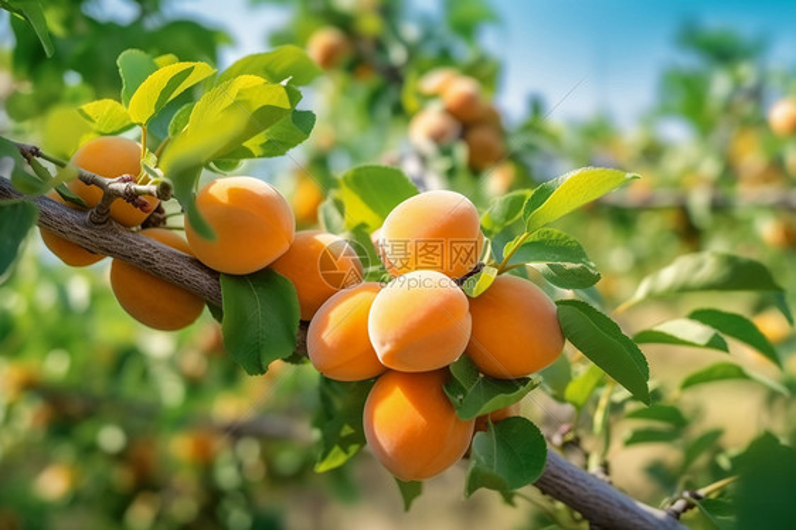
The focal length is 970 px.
1. Grasp planning: width of the apricot at pixel (414, 425) in cm?
around 5 centimetres
2. What's the z-distance of the apricot at pixel (414, 425) from the camera in cm?
around 40 centimetres
3. Estimate the actual length of the cluster of apricots at pixel (349, 303). Use cm.
around 21 centimetres
4. Give me the depth of the cluster of apricots at pixel (349, 303). Use cm.
around 41 centimetres
